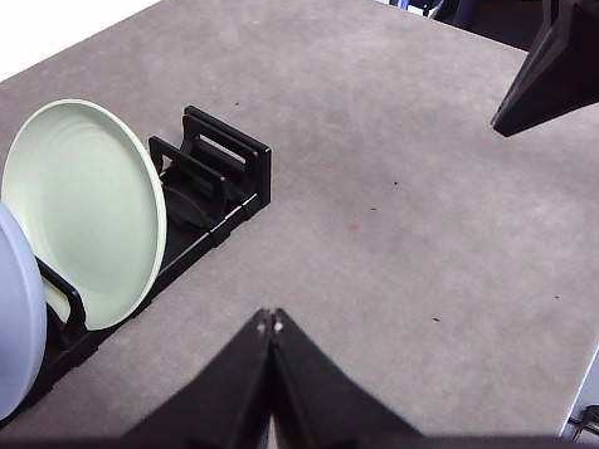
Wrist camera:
**Question:** The spot at (x=262, y=328) vs the spot at (x=120, y=49), which is nearer the lens?
**Answer:** The spot at (x=262, y=328).

**Question:** I'd like to know the distance between the spot at (x=120, y=49) and the spot at (x=0, y=13). (in cm)
**Answer:** 16.6 cm.

**Question:** I'm trying to tell which is farther from the camera, the spot at (x=461, y=81) or the spot at (x=186, y=201).
**Answer:** The spot at (x=461, y=81).

**Question:** Distance, the spot at (x=222, y=421) to the spot at (x=331, y=147) (cm)?
**Answer:** 63.7 cm.

**Question:** how far is it the spot at (x=461, y=81) to the spot at (x=262, y=328)
(in cm)
**Answer:** 76.4 cm.

